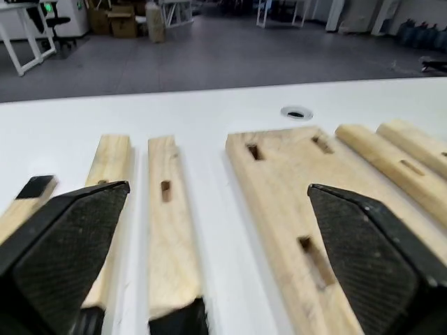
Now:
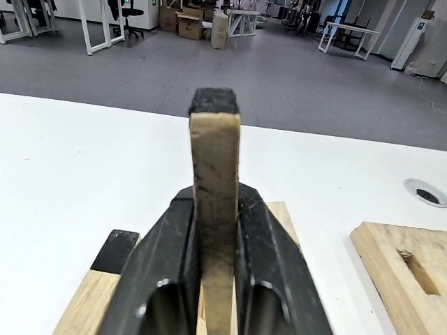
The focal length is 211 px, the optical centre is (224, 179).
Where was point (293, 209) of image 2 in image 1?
[186, 142]
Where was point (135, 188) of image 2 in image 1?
[53, 153]
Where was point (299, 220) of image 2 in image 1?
[189, 147]
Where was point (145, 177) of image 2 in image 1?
[62, 144]
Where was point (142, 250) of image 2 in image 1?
on the gripper
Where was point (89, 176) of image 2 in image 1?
[14, 153]
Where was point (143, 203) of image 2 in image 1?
[60, 160]
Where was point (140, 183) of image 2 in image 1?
[57, 149]
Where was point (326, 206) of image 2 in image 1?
[213, 135]
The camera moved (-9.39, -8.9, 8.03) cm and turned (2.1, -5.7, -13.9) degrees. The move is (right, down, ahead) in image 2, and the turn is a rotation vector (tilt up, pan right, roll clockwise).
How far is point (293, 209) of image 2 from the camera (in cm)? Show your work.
In image 1: (186, 142)
Lens distortion: small
Without the rotation = (186, 142) rotated by (-2.1, 5.7, 13.9) degrees = (216, 145)
Disparity in x = 216 - 293 = -77 px
Pixels from centre = 216 - 224 = -8 px
Depth = (focal length · move right - pixels from centre · move ahead) / disparity = (211 · (-9.39) - (-8) · 8.03) / (-77) = (-1981.29 - (-64.24)) / (-77) = -1917.05 / (-77) = 24.9 cm
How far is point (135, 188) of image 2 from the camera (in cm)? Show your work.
In image 1: (53, 153)
Lens distortion: small
Without the rotation = (53, 153) rotated by (-2.1, 5.7, 13.9) degrees = (95, 127)
Disparity in y = 127 - 188 = -61 px
Pixels from centre = 127 - 179 = -52 px
Depth = (focal length · move down - pixels from centre · move ahead) / disparity = (211 · (-8.9) - (-52) · 8.03) / (-61) = (-1877.9 - (-417.56)) / (-61) = -1460.34 / (-61) = 23.9 cm
